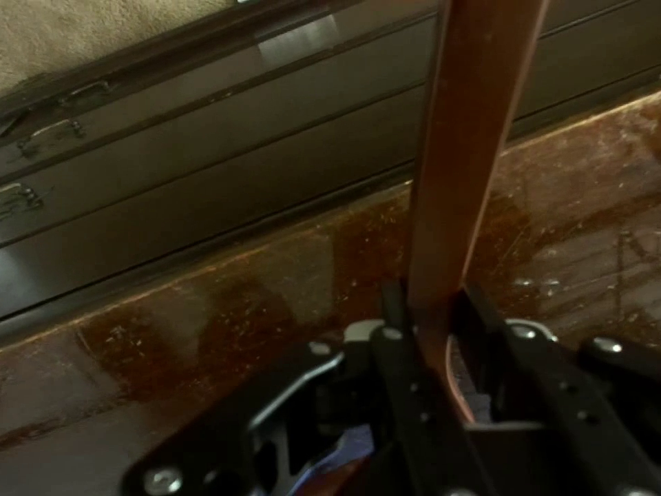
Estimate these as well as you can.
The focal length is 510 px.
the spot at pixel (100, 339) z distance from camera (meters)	0.218
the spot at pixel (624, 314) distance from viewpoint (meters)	0.276
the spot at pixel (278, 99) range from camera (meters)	0.414
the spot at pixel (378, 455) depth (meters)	0.090
